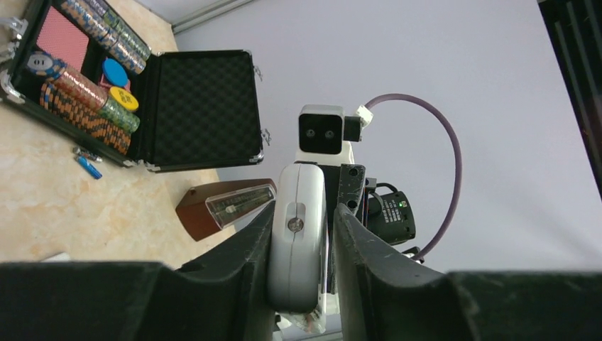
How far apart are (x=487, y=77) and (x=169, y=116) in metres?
0.785

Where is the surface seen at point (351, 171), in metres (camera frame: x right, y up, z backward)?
(0.039, -0.001, -0.265)

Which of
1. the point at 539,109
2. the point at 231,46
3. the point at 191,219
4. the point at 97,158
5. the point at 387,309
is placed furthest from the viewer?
the point at 231,46

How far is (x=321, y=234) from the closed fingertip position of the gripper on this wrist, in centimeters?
3.1

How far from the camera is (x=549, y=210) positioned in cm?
79.4

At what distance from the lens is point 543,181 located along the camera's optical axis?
79.2 cm

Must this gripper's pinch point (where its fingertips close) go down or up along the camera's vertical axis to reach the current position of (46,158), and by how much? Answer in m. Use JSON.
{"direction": "up", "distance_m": 0.035}

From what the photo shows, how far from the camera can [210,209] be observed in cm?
64.1

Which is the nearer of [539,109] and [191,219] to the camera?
[191,219]

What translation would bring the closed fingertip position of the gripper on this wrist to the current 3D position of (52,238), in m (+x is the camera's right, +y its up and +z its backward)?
(-0.318, -0.066, -0.231)

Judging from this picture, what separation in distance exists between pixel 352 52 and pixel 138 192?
0.643 metres

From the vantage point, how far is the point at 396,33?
83.1 centimetres

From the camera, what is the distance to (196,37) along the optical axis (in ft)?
3.029

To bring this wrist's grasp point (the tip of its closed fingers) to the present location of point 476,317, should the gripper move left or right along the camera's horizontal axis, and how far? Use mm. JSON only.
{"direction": "right", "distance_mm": 19}

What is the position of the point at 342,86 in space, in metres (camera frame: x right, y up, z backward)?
(0.103, 0.237, -0.862)

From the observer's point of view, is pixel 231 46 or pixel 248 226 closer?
pixel 248 226

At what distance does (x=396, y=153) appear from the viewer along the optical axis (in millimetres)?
849

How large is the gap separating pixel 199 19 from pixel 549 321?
1.040 meters

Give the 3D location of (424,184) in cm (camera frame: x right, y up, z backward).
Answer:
(32.7, -3.8, -84.1)

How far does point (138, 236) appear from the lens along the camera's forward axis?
1.701 feet

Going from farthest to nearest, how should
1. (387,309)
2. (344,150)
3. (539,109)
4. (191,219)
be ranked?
(539,109), (191,219), (344,150), (387,309)

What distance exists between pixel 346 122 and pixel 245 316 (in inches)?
9.13

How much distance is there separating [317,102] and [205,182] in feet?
1.243

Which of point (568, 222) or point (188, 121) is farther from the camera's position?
point (568, 222)

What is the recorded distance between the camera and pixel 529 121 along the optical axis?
2.588 feet

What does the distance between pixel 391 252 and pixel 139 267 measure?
73 mm

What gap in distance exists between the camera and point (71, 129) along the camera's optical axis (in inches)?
16.43
